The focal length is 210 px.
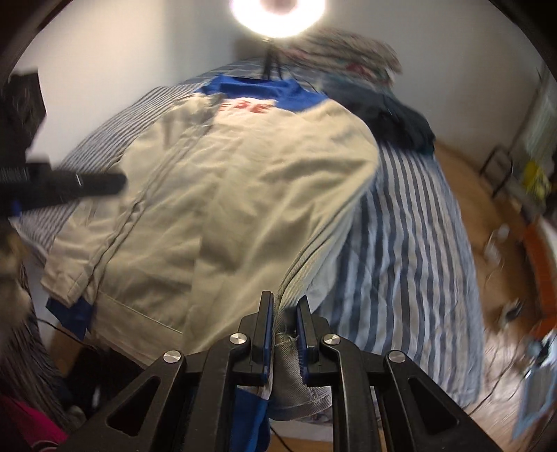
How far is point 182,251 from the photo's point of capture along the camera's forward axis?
0.208 meters

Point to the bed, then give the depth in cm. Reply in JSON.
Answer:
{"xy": [411, 243], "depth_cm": 26.3}

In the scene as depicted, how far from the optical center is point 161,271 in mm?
192

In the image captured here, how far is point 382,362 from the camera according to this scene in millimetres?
67

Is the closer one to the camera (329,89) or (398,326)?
(398,326)

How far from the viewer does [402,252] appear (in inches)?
10.05

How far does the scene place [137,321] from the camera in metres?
0.161

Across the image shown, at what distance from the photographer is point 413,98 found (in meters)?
1.253

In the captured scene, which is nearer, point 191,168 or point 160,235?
point 160,235

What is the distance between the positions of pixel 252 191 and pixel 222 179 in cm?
5.2

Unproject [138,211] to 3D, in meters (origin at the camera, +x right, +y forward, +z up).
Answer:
(-0.189, 0.240, 0.038)

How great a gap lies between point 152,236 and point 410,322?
1.034 feet

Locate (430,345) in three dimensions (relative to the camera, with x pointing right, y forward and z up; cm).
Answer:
(17.3, 18.0, -12.1)

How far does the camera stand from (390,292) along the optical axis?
225 mm

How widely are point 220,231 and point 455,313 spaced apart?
0.311 m

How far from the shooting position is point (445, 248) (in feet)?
0.852

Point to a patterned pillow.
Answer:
(352, 52)

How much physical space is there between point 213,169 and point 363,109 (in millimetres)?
358

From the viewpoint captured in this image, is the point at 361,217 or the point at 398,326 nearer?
the point at 398,326
